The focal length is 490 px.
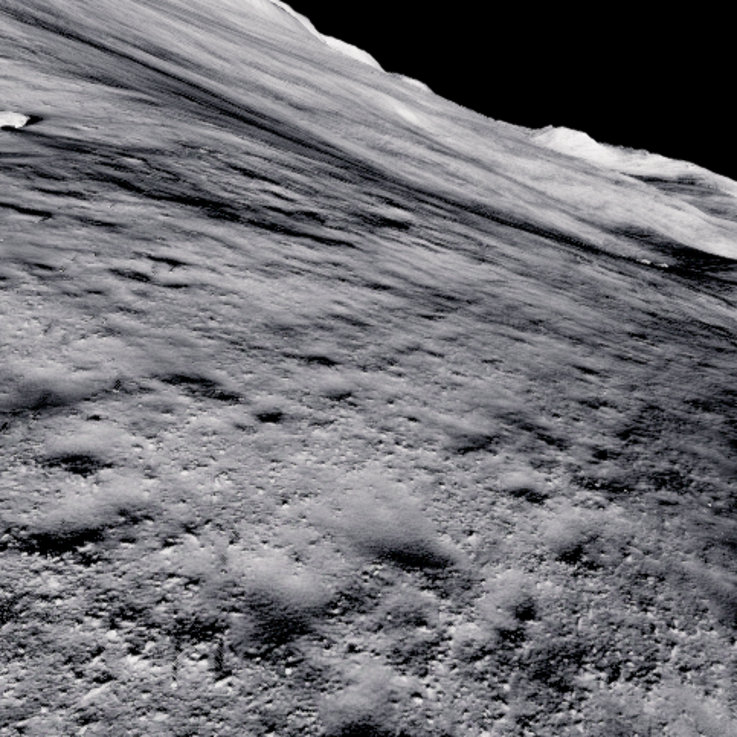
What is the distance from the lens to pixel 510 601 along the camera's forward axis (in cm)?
541

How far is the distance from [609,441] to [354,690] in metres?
6.91

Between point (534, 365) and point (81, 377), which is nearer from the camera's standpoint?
point (81, 377)

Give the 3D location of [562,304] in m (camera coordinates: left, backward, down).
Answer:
(-6.73, -16.57, -2.19)

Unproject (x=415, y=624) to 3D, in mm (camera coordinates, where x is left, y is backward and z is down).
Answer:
(-498, -4910, 2648)

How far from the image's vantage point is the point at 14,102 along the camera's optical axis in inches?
783

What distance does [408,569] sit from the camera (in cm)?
544

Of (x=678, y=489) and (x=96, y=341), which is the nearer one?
(x=96, y=341)

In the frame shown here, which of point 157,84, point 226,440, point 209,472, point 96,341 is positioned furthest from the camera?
point 157,84

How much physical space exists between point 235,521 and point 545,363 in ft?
27.9

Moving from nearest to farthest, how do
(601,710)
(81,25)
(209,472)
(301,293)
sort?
1. (601,710)
2. (209,472)
3. (301,293)
4. (81,25)

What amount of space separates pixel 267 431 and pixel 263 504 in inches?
50.3

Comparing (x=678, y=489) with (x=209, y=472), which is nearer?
(x=209, y=472)

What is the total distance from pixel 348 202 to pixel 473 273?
606 centimetres

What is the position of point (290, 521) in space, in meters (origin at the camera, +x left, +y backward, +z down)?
(0.88, -5.61, 1.76)

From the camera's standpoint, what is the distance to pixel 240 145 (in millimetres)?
21534

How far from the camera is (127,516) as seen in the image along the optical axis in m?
5.17

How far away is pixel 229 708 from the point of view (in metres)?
3.94

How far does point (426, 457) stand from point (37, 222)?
899cm

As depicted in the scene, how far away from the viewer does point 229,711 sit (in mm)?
3919

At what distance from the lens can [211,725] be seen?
12.5 feet

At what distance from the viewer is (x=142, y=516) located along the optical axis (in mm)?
5210

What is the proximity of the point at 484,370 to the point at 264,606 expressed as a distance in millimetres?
6905
